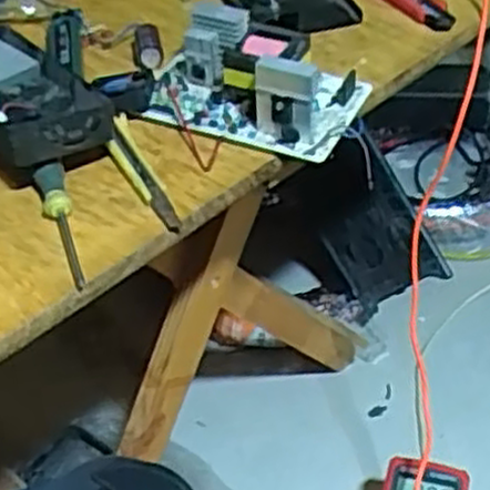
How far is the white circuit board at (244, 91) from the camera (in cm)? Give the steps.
Edge pixels: (175, 55), (342, 137)
Actual size ≈ 14.4 cm
Size in pixels = √((342 − 175)² + (137 − 55)²) = 186 px
Focal length ≈ 850 px
Distance = focal length × actual size ÷ size in pixels = 850 × 14.4 ÷ 186 = 65.8 cm
